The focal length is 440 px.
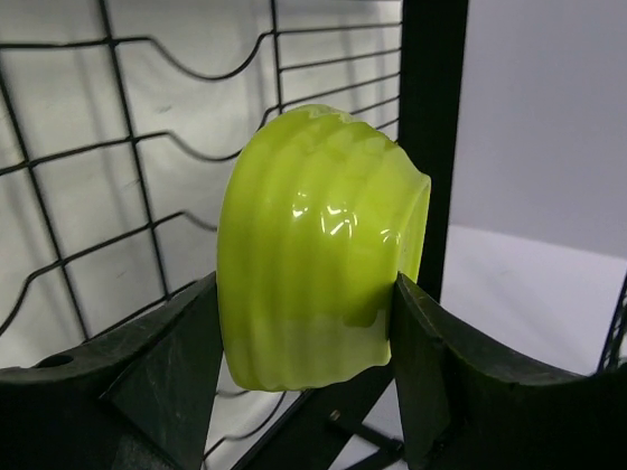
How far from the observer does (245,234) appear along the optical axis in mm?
125

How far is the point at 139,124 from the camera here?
0.636ft

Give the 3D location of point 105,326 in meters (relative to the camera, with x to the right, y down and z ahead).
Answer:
(-0.094, 0.041, 0.201)

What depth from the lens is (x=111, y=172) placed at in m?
0.187

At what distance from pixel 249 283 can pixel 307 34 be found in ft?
0.654

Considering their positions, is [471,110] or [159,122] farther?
[471,110]

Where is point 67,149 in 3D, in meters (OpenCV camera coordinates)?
(-0.095, -0.033, 0.170)

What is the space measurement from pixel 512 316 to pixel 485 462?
1.364 ft

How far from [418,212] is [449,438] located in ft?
0.306

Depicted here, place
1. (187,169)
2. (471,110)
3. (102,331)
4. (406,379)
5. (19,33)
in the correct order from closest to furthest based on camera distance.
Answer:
(406,379), (19,33), (102,331), (187,169), (471,110)

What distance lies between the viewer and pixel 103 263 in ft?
0.634

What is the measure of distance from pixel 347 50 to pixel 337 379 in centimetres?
24.0

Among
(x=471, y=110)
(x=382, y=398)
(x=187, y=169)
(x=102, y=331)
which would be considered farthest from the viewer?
(x=471, y=110)

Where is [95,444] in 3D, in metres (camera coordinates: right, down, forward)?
(-0.032, 0.031, 0.065)

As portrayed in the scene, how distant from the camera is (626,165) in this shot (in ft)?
1.319

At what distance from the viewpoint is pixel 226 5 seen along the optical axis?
0.217 metres

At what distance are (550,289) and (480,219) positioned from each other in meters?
0.118

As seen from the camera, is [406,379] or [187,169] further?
[187,169]

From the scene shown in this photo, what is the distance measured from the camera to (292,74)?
26.7cm

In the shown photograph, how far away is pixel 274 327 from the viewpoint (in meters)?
0.132

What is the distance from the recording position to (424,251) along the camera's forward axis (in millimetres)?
390

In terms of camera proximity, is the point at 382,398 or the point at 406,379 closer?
the point at 406,379

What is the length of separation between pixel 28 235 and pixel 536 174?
0.456m
